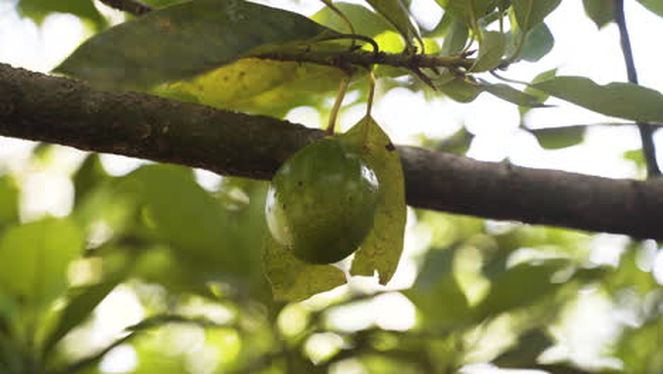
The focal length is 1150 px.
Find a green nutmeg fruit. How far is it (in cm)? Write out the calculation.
Location: (322, 203)
Edge pixels: (302, 259), (342, 142)
Size in the image = √((342 - 302)² + (259 - 142)²) = 124 px
True size ≈ 6.8 cm
Depth = focal length × true size / size in the image = 1150 × 6.8 / 124 = 63.1 cm
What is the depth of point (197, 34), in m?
0.543
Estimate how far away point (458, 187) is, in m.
0.735
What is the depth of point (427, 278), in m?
0.928
